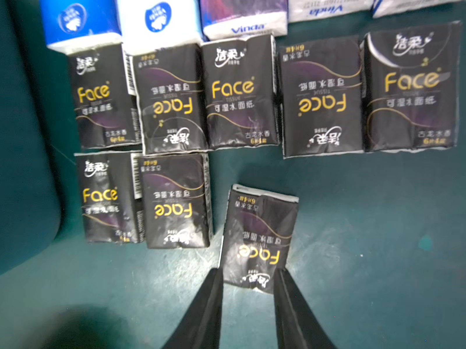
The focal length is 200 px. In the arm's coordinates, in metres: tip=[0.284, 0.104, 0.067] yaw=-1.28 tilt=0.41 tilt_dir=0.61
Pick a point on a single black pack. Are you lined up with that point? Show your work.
Single black pack: at (258, 238)
Where the gripper would land: (248, 249)
Error right in the image ≈ 0.006 m
Error up in the image ≈ 0.007 m
Image right, in the arm's axes = (cos(yaw), sin(yaw)) = (cos(-1.28), sin(-1.28)) = (0.287, -0.958)
Image up, in the arm's axes = (-sin(yaw), cos(yaw)) = (0.958, 0.287)
Move = error right · image right + error up · image up = 0.006 · (0.287, -0.958) + 0.007 · (0.958, 0.287) = (0.008, -0.004) m
New position = tip + move = (0.284, 0.104) + (0.008, -0.004) = (0.292, 0.100) m
Length of the move = √(0.008² + (-0.004)²) = 0.009 m
Lined up (within 0.02 m)? 0.009 < 0.02, so yes
